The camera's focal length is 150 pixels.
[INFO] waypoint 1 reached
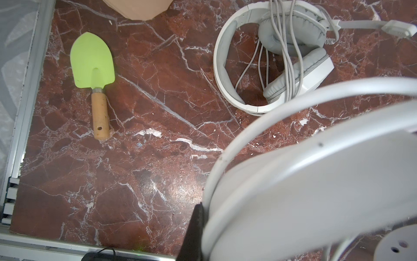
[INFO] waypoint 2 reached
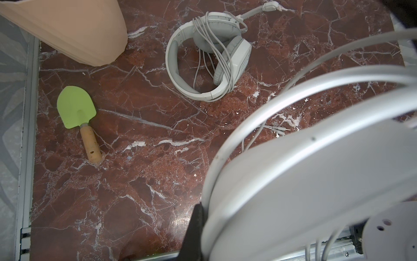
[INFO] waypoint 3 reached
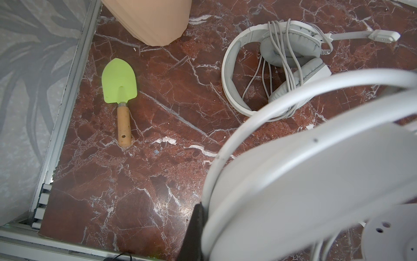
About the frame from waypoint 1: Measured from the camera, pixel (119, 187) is 30 centimetres away.
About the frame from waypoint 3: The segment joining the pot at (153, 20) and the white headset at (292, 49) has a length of 26 centimetres.
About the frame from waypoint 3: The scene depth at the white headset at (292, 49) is 27 centimetres.
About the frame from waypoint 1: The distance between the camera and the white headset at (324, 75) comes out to 23 centimetres.
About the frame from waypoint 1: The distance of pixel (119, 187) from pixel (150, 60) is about 25 centimetres.
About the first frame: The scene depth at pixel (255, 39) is 32 centimetres.
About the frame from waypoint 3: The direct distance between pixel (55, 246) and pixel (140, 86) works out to 36 centimetres.
